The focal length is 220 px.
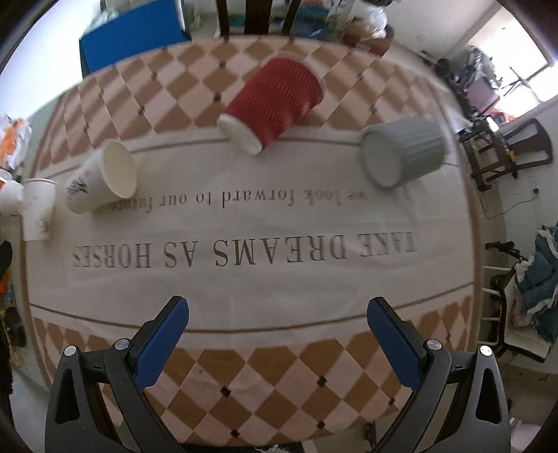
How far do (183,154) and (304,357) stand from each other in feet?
0.942

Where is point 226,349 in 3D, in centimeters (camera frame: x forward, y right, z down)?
(21.7, -5.7, 12.8)

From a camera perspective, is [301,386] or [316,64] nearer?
[301,386]

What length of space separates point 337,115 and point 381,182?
11.9 centimetres

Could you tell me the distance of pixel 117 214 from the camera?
8.57 inches

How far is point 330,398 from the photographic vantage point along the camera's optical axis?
0.729 feet

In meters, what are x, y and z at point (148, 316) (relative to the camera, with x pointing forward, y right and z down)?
(0.209, -0.153, 0.095)

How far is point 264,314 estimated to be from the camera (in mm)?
227

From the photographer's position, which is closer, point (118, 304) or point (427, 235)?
point (118, 304)

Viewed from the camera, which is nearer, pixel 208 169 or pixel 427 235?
pixel 208 169

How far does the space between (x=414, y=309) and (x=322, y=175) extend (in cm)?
22.8

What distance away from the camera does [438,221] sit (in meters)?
0.273

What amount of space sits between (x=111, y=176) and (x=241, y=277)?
0.602 feet

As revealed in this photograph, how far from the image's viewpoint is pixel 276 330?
226 millimetres

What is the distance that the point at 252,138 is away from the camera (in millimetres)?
200

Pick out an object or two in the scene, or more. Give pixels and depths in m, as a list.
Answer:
- tablecloth (279, 279): 0.234 m

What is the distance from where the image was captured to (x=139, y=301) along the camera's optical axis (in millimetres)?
210

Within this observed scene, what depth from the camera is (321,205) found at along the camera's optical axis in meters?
0.249
